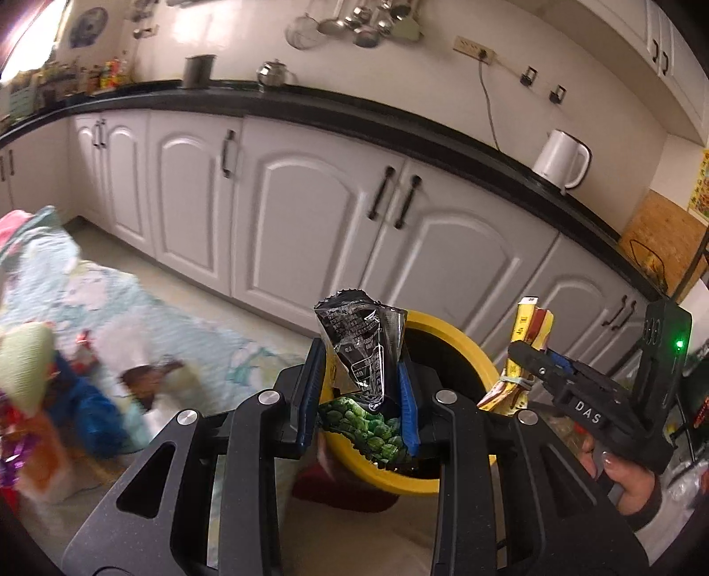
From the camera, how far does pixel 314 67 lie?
0.86m

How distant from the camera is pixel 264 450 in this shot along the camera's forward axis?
5.7 centimetres

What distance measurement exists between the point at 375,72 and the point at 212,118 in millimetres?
675

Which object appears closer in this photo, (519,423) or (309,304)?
(519,423)

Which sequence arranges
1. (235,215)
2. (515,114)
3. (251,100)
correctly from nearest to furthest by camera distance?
1. (251,100)
2. (235,215)
3. (515,114)

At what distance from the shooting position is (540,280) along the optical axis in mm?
576

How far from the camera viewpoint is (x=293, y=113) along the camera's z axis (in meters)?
0.49

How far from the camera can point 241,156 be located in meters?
0.58

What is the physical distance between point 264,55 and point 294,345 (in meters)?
1.24

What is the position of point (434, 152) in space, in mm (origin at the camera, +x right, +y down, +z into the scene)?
(156, -253, 476)

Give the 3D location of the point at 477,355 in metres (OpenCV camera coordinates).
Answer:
(0.193, 0.114, 0.385)

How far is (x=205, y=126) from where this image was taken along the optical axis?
0.55 meters

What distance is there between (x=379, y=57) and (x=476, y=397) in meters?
1.14

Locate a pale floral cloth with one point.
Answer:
[102,305]

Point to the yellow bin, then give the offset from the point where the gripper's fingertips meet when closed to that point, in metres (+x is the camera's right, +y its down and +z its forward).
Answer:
(470, 350), offset (0.183, 0.073, 0.261)

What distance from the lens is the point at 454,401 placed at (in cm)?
7.4

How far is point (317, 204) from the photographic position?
618mm

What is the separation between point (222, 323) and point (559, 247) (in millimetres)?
1068

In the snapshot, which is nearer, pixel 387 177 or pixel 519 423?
pixel 519 423

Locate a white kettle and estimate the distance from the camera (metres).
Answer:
[561, 159], 0.681 metres
